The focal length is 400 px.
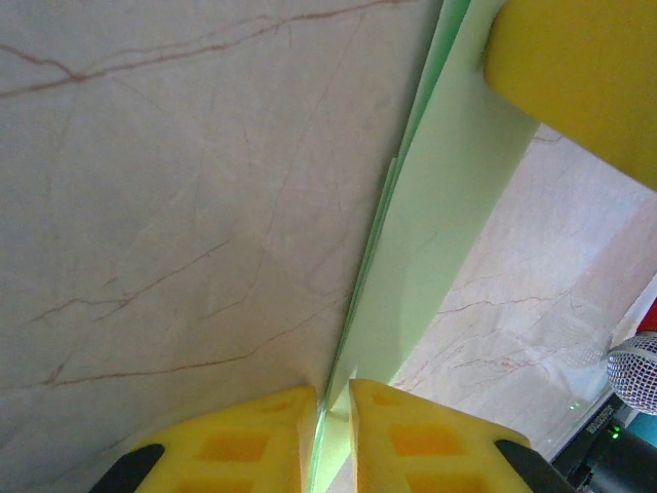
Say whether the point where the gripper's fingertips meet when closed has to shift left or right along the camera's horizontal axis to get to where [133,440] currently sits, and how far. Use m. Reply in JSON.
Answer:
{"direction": "left", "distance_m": 0.032}

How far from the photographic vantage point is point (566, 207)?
0.140 meters

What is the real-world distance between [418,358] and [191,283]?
77 mm

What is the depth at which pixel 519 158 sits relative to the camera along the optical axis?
10.6cm

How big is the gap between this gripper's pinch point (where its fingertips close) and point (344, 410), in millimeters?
8

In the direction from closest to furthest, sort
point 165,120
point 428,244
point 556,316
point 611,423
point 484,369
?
1. point 165,120
2. point 428,244
3. point 484,369
4. point 556,316
5. point 611,423

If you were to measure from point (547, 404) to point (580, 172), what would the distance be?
0.515 ft

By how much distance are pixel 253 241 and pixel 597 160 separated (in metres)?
0.136

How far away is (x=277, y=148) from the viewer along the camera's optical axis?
0.062 m

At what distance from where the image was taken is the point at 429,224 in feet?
0.303

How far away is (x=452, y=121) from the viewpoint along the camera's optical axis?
8.3 centimetres

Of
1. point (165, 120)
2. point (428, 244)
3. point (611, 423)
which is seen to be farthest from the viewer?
point (611, 423)

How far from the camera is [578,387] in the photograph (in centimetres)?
26.7

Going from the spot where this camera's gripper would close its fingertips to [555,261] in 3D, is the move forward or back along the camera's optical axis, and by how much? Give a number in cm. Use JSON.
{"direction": "forward", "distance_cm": 6.1}

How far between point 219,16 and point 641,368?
321 millimetres

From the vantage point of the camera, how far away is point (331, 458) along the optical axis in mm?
103

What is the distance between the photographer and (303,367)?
86mm

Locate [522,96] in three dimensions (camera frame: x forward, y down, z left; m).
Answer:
(0.071, -0.027, -0.035)

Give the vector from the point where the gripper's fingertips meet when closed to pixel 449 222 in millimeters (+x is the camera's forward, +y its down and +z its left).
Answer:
(4, -41, -30)

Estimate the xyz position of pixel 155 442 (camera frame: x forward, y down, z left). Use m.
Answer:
(0.065, 0.032, 0.027)

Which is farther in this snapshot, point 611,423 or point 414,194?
point 611,423

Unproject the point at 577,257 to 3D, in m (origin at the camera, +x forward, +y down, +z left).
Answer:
(0.167, 0.004, -0.107)

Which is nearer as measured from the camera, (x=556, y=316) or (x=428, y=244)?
(x=428, y=244)

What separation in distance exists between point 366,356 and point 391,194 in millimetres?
41

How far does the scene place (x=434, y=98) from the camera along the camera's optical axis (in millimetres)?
78

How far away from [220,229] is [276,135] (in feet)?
0.055
